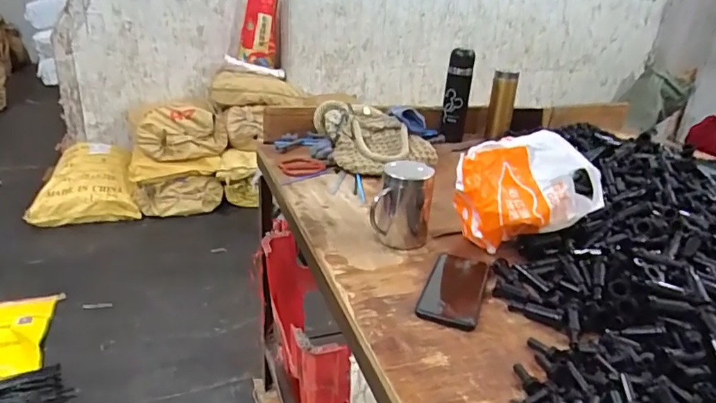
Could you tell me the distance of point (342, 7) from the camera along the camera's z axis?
8.334 feet

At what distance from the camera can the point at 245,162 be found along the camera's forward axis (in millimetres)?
2263

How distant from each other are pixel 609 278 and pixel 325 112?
64.4cm

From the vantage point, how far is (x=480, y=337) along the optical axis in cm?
57.2

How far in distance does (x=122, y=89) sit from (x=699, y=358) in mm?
2559

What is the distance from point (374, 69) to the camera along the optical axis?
262.6cm

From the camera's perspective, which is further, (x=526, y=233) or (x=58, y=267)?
(x=58, y=267)

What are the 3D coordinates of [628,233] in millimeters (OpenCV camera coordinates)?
(398, 47, 722)

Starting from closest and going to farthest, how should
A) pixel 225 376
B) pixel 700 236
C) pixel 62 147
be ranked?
pixel 700 236, pixel 225 376, pixel 62 147

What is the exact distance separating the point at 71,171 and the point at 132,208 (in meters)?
0.338

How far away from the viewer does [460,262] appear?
773 mm

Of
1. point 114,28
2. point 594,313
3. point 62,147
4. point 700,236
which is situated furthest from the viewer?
point 62,147

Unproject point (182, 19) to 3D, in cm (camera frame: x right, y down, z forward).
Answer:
(-91.9, -94.8, 257.0)

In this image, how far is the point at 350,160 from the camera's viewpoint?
1002 millimetres

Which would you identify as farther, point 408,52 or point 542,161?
point 408,52

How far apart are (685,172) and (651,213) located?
222mm

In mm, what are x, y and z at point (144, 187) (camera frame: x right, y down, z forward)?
(-951, -60, 2194)

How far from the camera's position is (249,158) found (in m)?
2.268

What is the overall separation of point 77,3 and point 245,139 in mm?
934

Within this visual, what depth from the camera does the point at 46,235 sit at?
218.7cm

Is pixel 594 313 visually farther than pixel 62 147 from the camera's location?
No

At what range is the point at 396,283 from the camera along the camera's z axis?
66.2cm

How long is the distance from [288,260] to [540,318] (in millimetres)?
676
